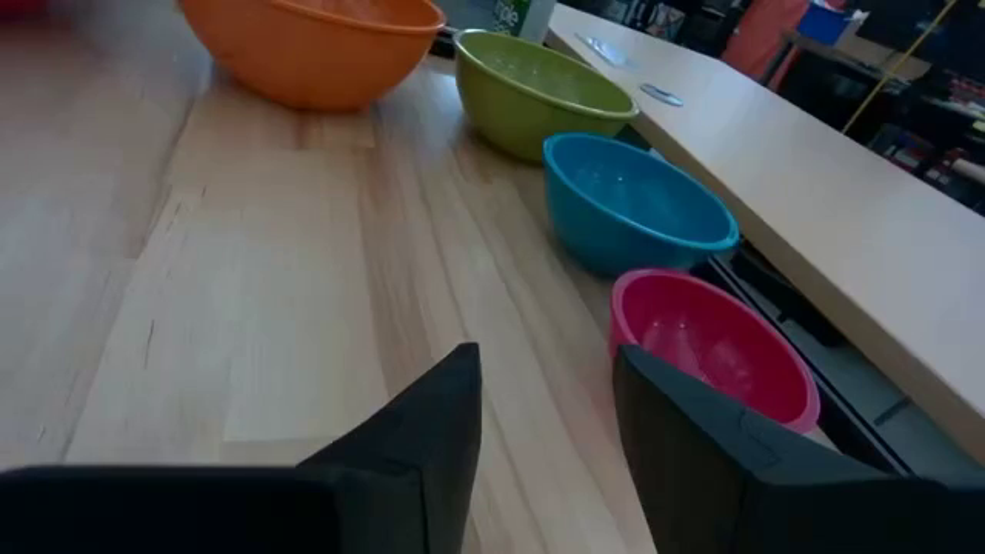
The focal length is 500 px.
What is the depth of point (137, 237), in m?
0.250
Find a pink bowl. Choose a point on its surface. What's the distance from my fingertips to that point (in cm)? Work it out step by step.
Where the fingertips would meet: pixel (543, 364), depth ≈ 10.9 cm
Pink bowl: pixel (696, 328), depth ≈ 30.1 cm
Forward = object depth - fingertip depth = 30.1 - 10.9 = 19.2 cm
Right of the fingertips ≈ 11.1 cm
Down from the fingertips ≈ 1.1 cm
Straight-line distance = sqrt(forward^2 + right^2 + down^2) = sqrt(19.2^2 + 11.1^2 + 1.1^2) = 22.2 cm
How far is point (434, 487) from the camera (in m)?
0.065
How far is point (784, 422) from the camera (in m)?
0.234
